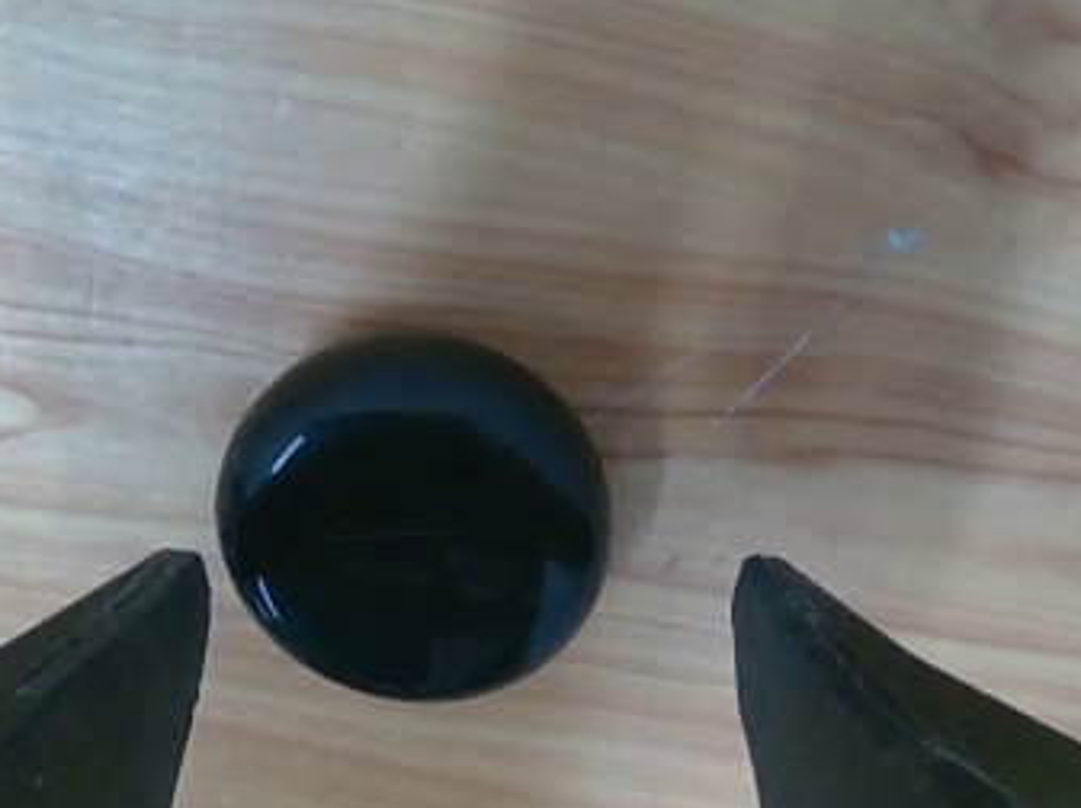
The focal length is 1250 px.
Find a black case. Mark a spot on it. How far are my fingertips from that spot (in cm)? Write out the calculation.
Where the fingertips would meet: at (465, 589), depth ≈ 14.9 cm
Black case: at (415, 511), depth ≈ 14.8 cm
Ahead = object depth - fingertip depth = 14.8 - 14.9 = -0.1 cm
Right of the fingertips ≈ -0.6 cm
Down from the fingertips ≈ -0.9 cm
Distance = √(ahead² + right² + down²) = √((-0.1)² + (-0.6)² + (-0.9)²) = 1.1 cm
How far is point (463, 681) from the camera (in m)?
0.155
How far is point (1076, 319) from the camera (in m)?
0.149
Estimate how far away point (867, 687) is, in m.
0.103
